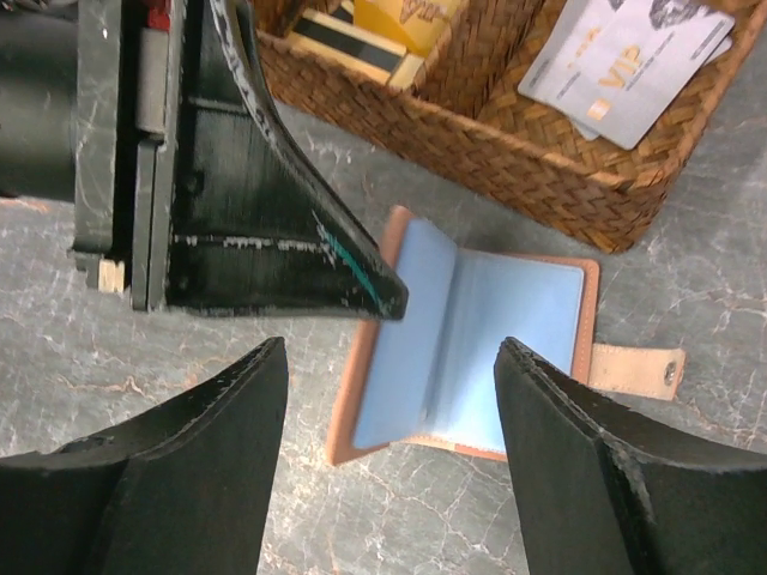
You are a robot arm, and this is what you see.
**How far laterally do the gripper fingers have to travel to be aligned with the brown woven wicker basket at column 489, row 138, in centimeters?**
3.9 to the right

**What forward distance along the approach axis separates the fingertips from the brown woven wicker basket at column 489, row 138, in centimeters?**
9.6

